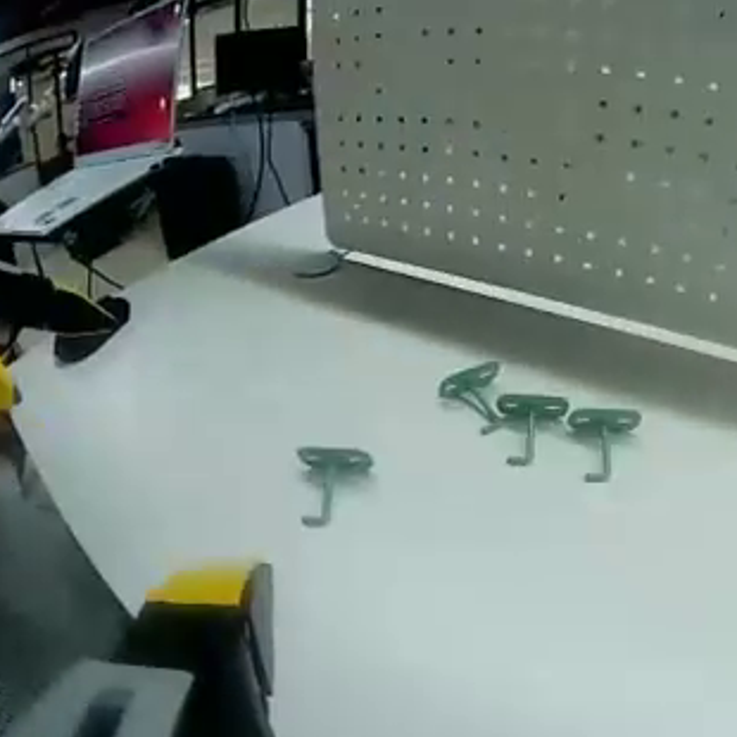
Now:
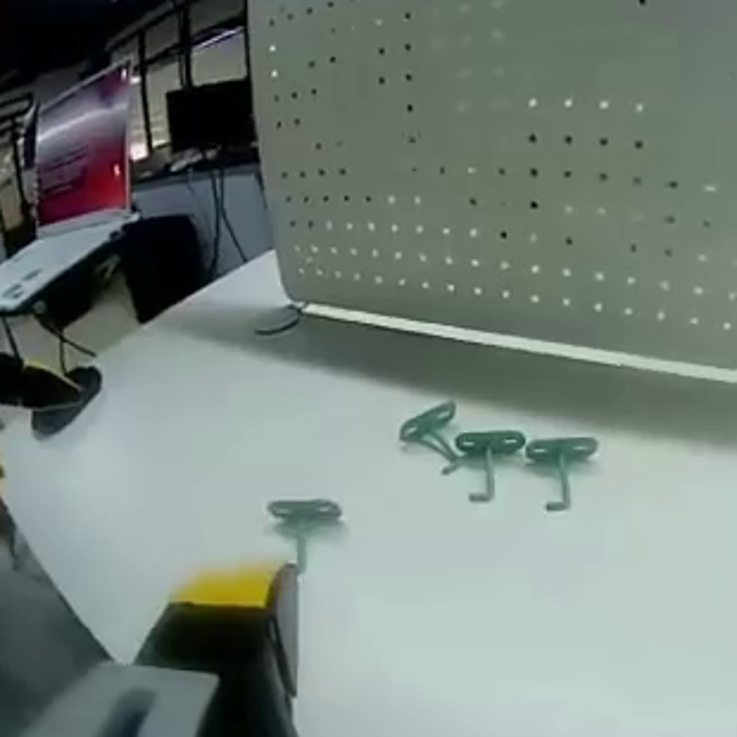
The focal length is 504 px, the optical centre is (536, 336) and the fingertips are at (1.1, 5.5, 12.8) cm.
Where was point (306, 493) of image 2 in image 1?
[338, 441]
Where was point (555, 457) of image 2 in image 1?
[597, 428]
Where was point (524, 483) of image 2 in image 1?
[564, 451]
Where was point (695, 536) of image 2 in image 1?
[730, 522]
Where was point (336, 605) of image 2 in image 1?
[360, 558]
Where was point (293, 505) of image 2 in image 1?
[324, 452]
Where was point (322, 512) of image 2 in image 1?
[352, 462]
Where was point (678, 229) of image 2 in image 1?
out of view
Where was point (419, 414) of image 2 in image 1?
[460, 372]
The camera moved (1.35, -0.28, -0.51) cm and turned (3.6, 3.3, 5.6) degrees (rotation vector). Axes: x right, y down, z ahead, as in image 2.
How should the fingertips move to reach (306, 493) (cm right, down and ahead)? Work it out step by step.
Match in image 1: (338, 441)
Lens distortion: too large to triangulate
Estimated depth ≈ 28.4 cm
Right of the camera ≈ -14.6 cm
Down from the camera ≈ 10.0 cm
From the fingertips = (right, down, depth) - fingertips = (-14.6, 10.0, 28.4) - (1.1, 5.5, 12.8) = (-15.7, 4.5, 15.6) cm
If I closed now, would that point be between the fingertips? no
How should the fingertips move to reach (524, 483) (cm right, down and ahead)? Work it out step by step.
Match in image 1: (564, 451)
Lens distortion: too large to triangulate
Estimated depth ≈ 29.8 cm
Right of the camera ≈ -0.8 cm
Down from the camera ≈ 9.0 cm
From the fingertips = (right, down, depth) - fingertips = (-0.8, 9.0, 29.8) - (1.1, 5.5, 12.8) = (-1.9, 3.5, 17.0) cm
If I closed now, would that point be between the fingertips? no
